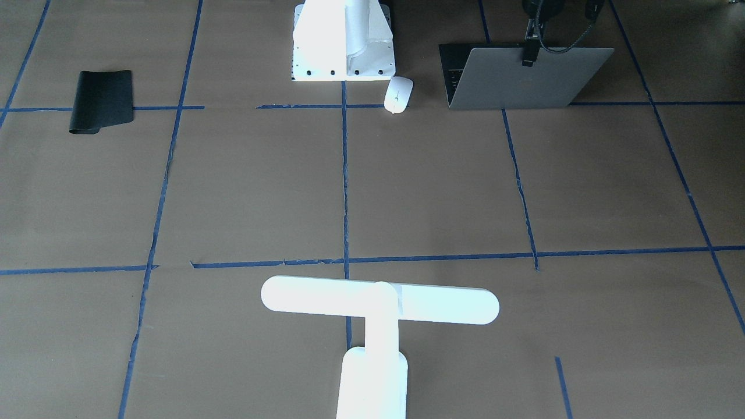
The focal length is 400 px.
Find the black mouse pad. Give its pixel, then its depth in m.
(102, 98), 0.978 m
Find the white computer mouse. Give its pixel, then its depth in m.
(398, 92), 0.992 m
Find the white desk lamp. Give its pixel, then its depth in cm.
(373, 379), 42.3 cm
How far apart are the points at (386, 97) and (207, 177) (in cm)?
46.2
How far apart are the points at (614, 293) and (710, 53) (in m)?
0.814
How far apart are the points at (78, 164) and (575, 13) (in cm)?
137.1
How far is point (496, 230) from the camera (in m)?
0.880
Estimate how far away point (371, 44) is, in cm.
106.0
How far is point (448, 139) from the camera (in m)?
0.970
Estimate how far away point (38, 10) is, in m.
1.071
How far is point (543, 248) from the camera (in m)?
0.871
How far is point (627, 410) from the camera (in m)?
0.744
